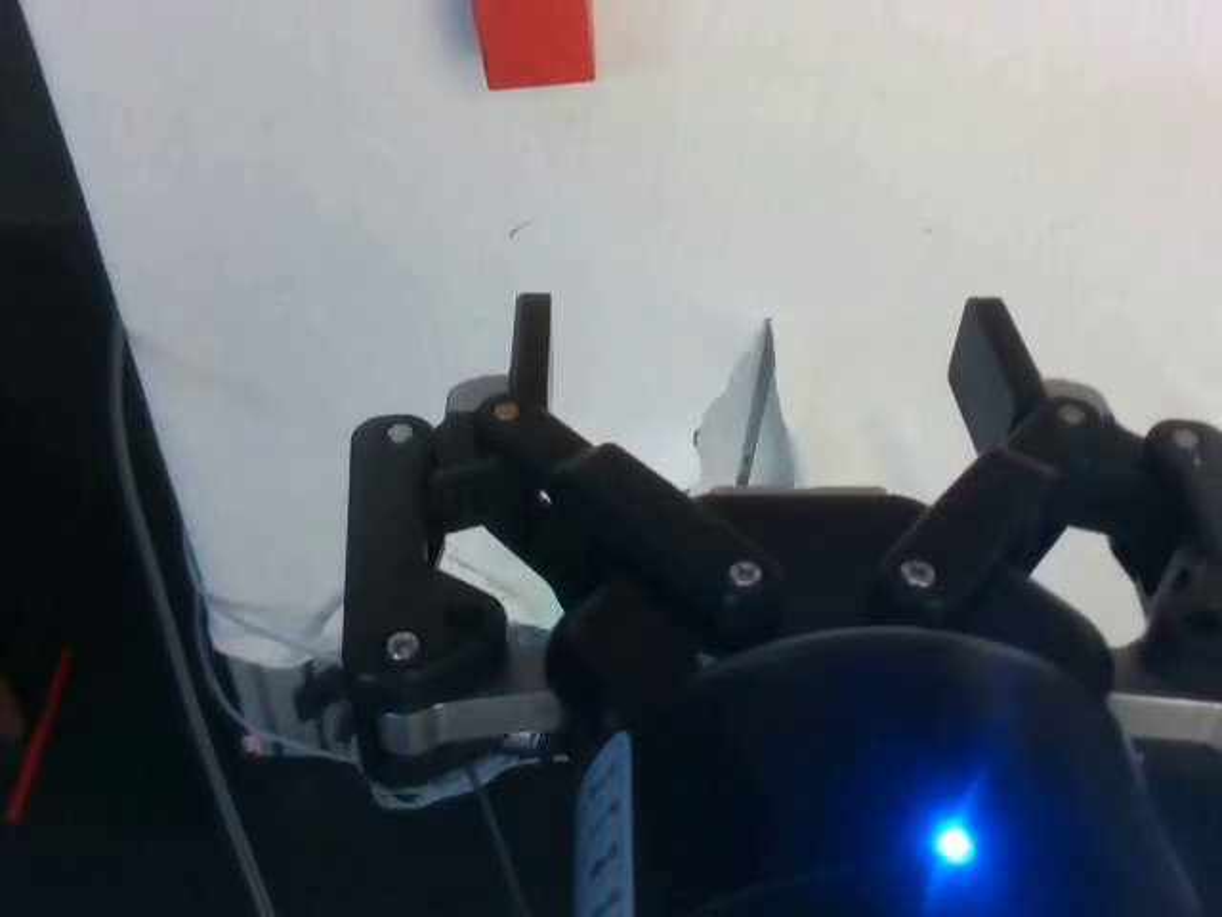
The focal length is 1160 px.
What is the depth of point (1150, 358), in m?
0.71
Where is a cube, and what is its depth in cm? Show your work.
Position in the image: (531, 41)
Opposite edges: (477, 46), (593, 37)
Size in pixels = sqrt((593 - 477)^2 + (46 - 37)^2) = 116 px
True size ≈ 5.1 cm
Distance = focal length * true size / size in pixels = 1160 * 5.1 / 116 = 51.0 cm
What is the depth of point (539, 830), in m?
1.07
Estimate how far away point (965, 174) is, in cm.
61.7
